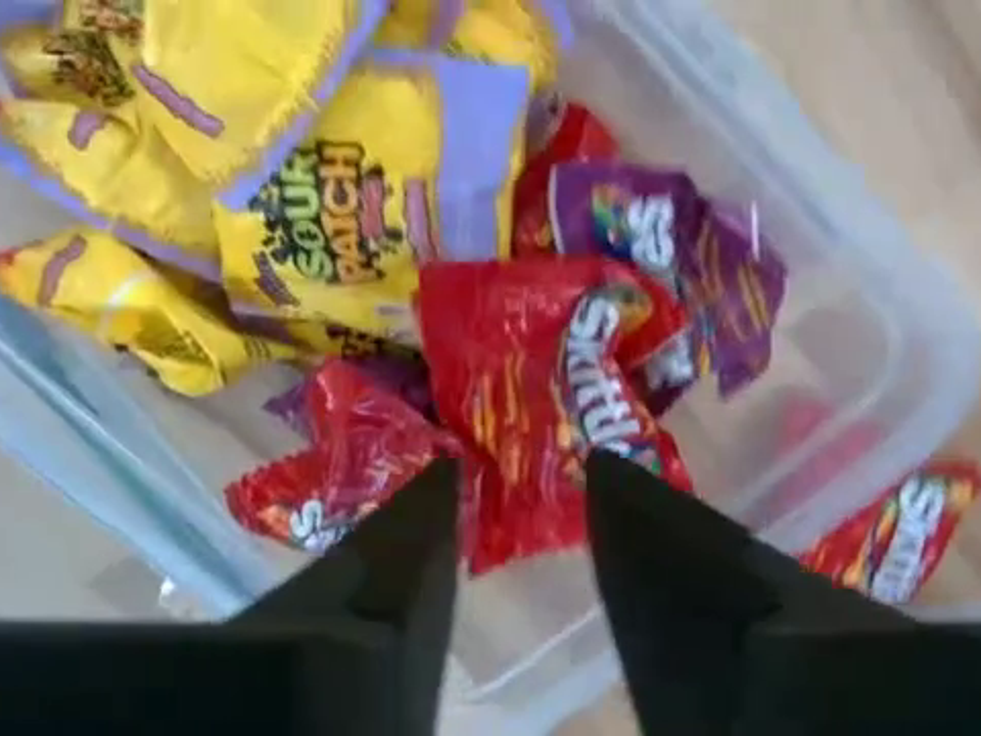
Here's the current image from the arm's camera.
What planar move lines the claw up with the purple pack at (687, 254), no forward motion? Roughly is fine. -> 0.04 m to the right, 0.03 m up
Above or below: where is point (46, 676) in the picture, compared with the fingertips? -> below
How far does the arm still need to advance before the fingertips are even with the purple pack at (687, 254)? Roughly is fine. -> about 0.06 m
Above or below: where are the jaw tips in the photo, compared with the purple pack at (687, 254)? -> below
